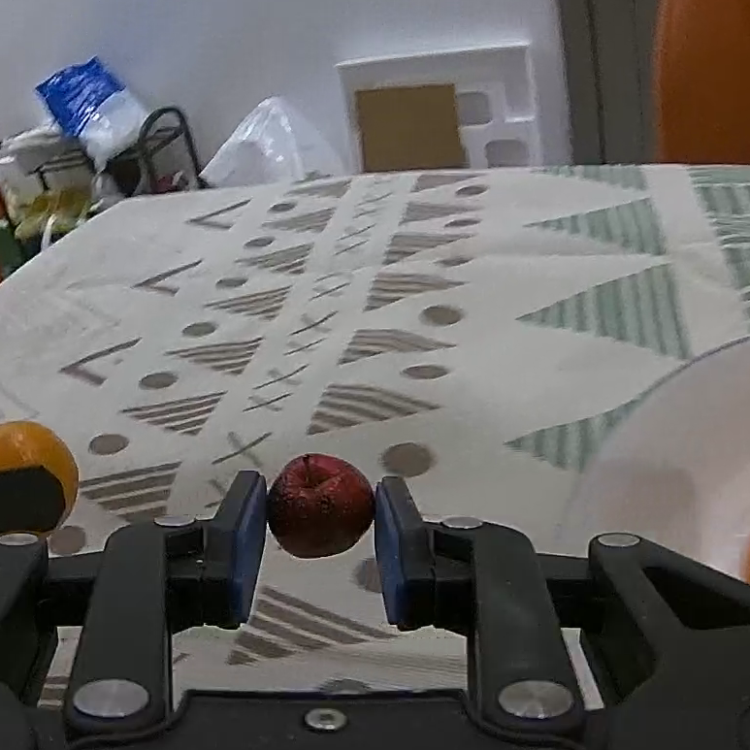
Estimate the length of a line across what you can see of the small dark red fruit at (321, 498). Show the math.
True span: about 1.9 cm
Edges: (321, 454), (321, 558)
Span in pixels = 558 - 454 = 104 px
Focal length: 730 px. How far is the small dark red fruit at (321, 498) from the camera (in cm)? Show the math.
Depth = focal length * true span / span in pixels = 730 * 1.9 / 104 = 13.3 cm
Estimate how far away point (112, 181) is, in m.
1.912
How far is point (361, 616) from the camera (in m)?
0.206
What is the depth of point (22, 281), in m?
0.485
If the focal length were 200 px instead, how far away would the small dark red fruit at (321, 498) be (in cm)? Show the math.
Depth = focal length * true span / span in pixels = 200 * 1.9 / 104 = 3.7 cm
